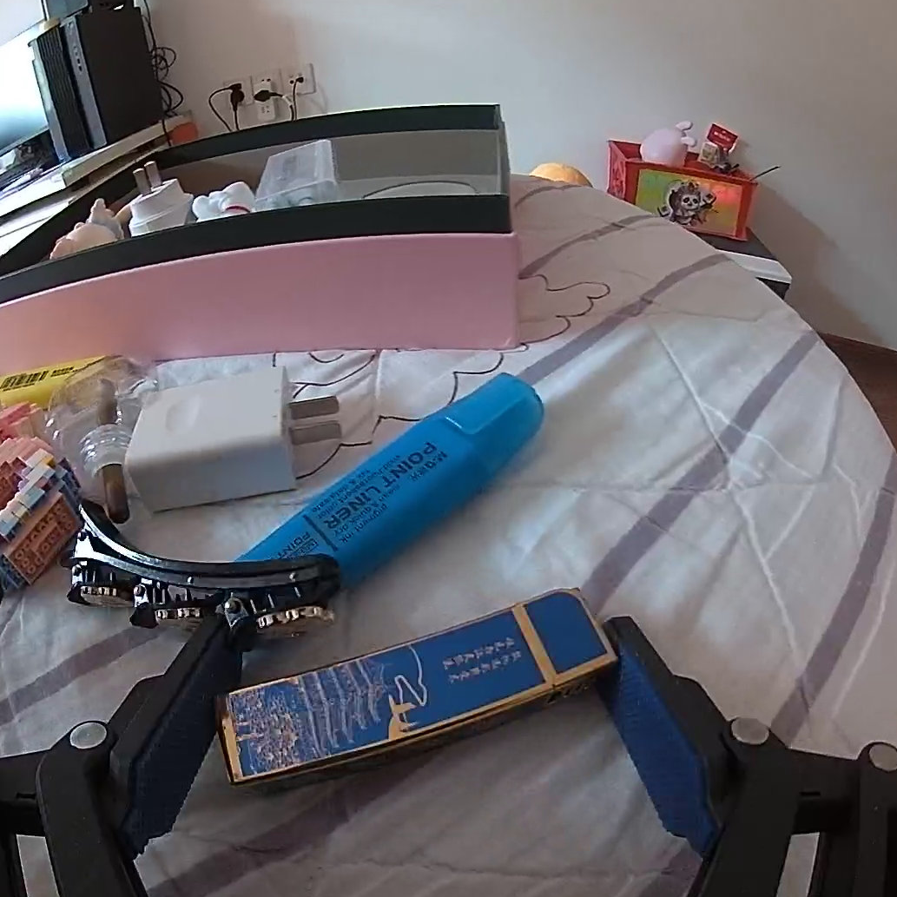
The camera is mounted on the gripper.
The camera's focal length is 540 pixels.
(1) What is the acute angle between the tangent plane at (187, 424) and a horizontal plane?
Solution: 2°
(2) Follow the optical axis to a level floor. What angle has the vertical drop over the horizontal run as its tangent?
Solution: 44°
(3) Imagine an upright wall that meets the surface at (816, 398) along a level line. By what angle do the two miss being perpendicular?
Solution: 0°
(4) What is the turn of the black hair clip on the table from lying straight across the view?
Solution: 10°
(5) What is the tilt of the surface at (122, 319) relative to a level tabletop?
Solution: 89°
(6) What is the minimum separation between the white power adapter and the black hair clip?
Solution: 0.011 meters
